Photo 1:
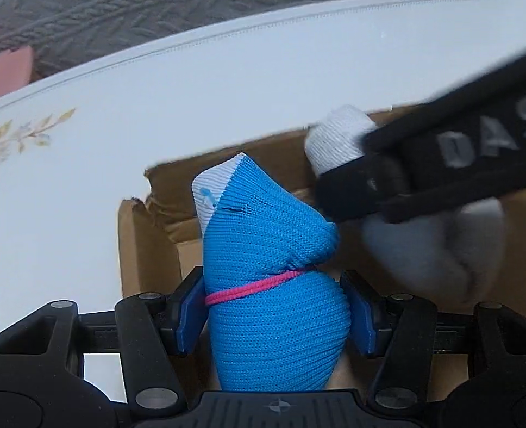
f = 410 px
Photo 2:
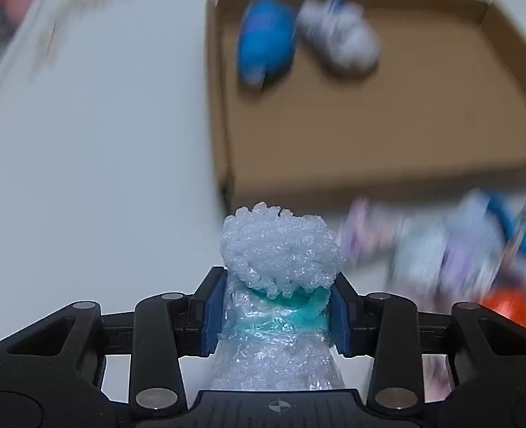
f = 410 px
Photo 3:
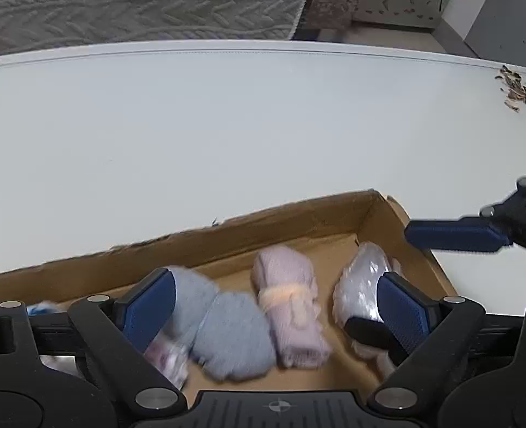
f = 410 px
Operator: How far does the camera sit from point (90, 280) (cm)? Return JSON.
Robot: {"result_cm": 18.1}
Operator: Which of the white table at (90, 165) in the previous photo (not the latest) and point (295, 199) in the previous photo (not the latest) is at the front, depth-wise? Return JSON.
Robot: {"result": "point (295, 199) in the previous photo (not the latest)"}
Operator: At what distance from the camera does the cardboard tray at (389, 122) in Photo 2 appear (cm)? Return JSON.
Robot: {"result_cm": 31.4}
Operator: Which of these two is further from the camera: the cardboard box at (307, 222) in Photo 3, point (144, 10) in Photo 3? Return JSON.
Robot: {"result": "point (144, 10) in Photo 3"}
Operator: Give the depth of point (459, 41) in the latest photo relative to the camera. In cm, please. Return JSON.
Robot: {"result_cm": 126.1}
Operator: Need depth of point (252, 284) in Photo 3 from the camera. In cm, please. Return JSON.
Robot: {"result_cm": 22.1}
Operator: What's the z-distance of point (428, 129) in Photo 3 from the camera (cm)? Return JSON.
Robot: {"result_cm": 34.2}
